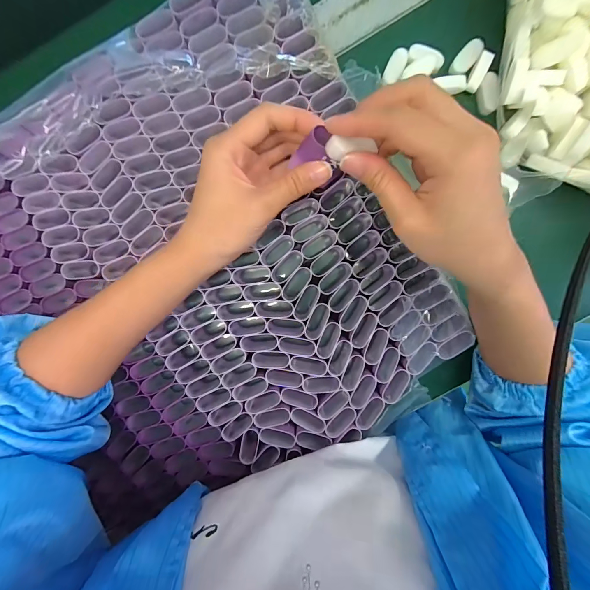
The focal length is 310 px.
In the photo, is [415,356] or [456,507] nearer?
[456,507]

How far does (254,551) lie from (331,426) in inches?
4.89

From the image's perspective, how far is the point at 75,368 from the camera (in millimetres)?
237

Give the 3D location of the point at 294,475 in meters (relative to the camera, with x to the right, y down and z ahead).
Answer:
(0.000, 0.141, 0.247)

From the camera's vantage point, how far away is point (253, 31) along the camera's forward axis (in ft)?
0.855

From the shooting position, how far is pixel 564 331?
0.142 m

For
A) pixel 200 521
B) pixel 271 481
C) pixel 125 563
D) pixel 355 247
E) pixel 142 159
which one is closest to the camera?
pixel 125 563

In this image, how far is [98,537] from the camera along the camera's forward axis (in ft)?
0.794

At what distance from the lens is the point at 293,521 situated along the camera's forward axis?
0.693 ft

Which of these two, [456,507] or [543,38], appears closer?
[456,507]

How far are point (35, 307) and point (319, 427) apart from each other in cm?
28.4

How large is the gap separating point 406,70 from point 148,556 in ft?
1.387

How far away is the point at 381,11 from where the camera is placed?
0.297 metres

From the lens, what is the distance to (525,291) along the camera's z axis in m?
0.201

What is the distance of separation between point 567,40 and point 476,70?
0.209 feet

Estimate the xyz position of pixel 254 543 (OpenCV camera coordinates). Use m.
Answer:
(-0.026, 0.157, 0.199)

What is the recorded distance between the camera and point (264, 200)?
206 mm

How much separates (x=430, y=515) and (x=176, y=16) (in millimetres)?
419

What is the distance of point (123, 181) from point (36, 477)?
23.3 cm

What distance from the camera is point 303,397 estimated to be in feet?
0.983

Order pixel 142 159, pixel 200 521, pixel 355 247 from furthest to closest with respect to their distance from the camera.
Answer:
pixel 355 247 → pixel 142 159 → pixel 200 521

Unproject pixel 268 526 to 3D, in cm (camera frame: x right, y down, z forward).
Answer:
(-1.7, 15.3, 20.8)

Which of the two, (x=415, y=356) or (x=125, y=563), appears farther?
(x=415, y=356)
